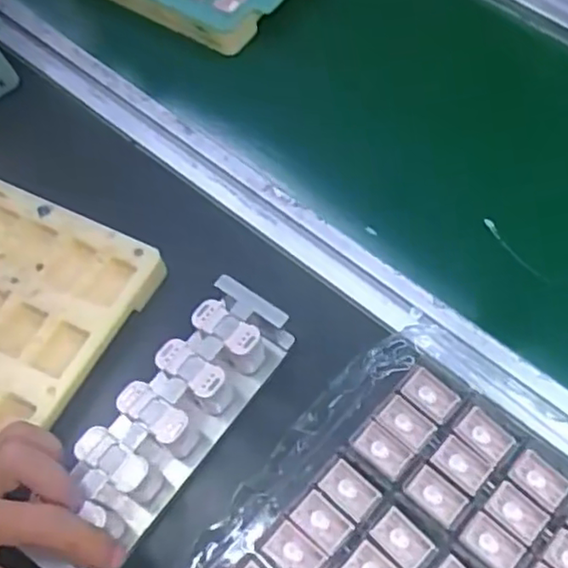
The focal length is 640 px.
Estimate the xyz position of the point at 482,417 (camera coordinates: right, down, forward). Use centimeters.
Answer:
(12.6, 8.5, 39.4)

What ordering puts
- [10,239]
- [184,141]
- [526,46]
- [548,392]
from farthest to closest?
[526,46], [184,141], [10,239], [548,392]

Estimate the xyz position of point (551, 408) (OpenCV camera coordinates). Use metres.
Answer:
(0.180, 0.084, 0.413)

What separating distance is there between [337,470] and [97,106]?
1.213 ft

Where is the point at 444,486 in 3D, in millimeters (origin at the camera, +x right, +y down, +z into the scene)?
(99, 125, 385)

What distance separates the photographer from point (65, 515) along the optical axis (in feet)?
1.100

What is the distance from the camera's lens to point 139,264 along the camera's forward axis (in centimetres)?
45.9

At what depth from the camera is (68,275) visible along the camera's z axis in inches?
18.00

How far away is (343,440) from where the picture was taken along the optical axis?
38.6 cm

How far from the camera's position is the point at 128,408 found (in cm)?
38.6

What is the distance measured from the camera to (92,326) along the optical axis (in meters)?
0.447

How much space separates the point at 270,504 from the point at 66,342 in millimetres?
172

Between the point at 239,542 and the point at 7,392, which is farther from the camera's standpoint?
the point at 7,392

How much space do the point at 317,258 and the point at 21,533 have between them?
26.1 centimetres

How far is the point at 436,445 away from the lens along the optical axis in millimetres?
389

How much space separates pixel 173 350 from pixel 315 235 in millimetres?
151

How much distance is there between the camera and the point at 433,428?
1.291 feet

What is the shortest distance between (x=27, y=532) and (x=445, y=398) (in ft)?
0.809

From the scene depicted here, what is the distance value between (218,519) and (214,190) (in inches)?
9.59

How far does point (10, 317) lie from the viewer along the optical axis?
448 millimetres

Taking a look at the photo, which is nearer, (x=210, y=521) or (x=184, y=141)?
(x=210, y=521)

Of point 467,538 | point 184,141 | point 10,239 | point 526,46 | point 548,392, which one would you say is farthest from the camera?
point 526,46

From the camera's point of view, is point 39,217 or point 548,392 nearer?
point 548,392
